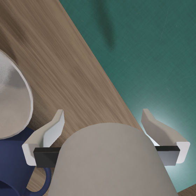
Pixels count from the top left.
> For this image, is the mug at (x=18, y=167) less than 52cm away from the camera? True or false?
True.
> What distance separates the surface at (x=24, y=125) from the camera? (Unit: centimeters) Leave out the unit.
22.6
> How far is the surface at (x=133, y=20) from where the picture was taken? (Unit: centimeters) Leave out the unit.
19.2
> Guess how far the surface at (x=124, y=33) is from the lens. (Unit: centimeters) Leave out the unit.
20.0
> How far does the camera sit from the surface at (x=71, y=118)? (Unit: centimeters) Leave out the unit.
26.7
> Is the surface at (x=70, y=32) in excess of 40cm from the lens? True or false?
False.
